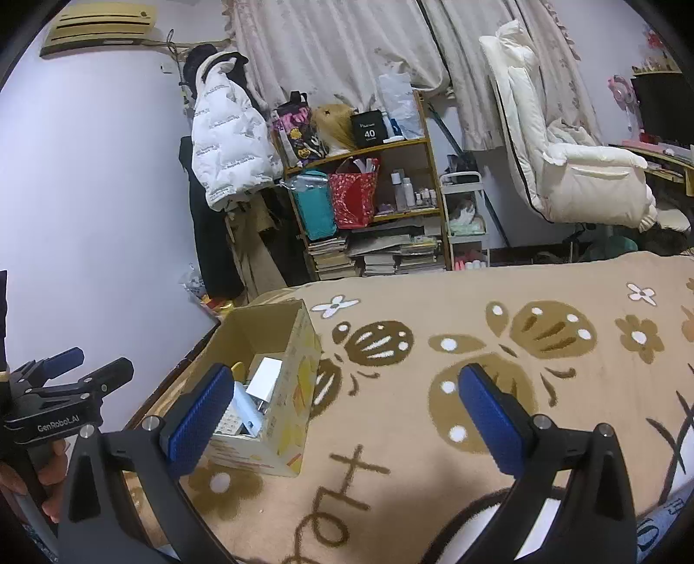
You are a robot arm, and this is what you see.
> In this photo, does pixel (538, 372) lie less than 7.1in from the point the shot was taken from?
No.
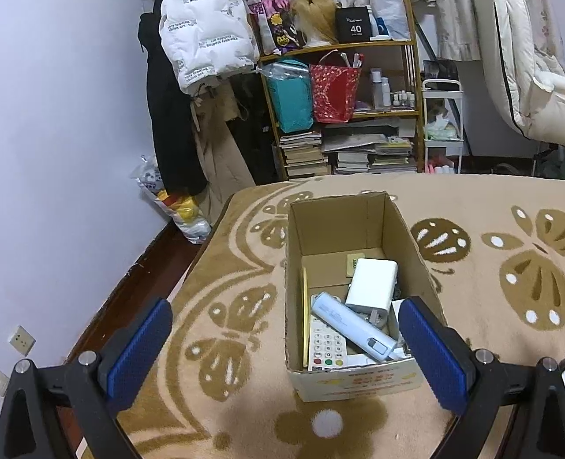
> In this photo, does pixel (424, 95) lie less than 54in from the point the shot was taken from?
Yes.
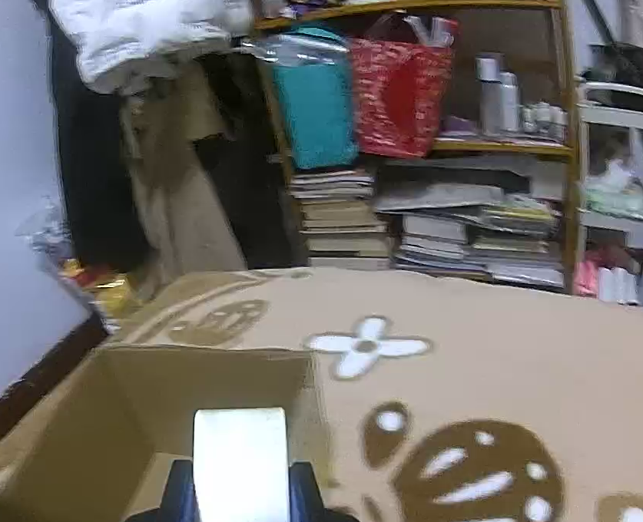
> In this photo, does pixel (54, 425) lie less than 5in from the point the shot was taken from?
No.
